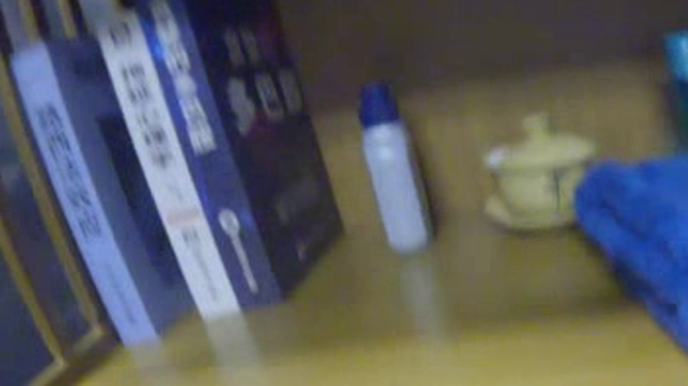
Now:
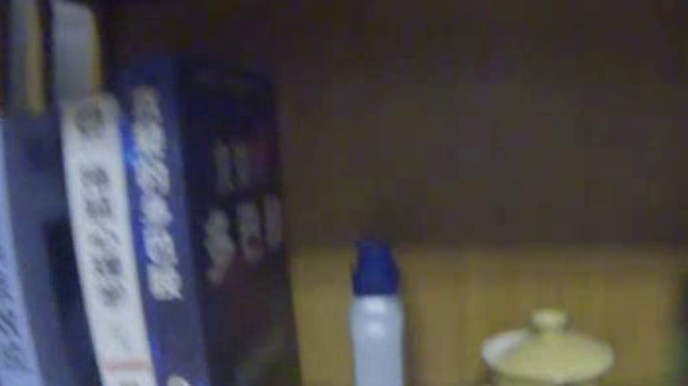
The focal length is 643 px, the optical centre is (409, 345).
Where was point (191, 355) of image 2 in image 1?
[232, 192]
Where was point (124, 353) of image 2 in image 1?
[179, 204]
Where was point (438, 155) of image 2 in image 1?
[416, 13]
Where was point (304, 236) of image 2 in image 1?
[319, 98]
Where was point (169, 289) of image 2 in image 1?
[206, 142]
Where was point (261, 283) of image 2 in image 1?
[289, 139]
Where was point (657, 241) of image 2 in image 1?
[628, 56]
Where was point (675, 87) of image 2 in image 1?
out of view
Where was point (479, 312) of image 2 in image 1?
[481, 134]
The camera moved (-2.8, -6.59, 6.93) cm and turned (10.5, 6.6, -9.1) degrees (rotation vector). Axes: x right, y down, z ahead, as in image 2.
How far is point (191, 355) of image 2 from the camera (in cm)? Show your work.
Match in image 1: (232, 192)
Lens distortion: too large to triangulate
Depth by eye ≈ 32.0 cm
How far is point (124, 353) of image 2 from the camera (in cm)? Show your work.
Match in image 1: (179, 204)
Lens distortion: too large to triangulate
Depth by eye ≈ 32.3 cm
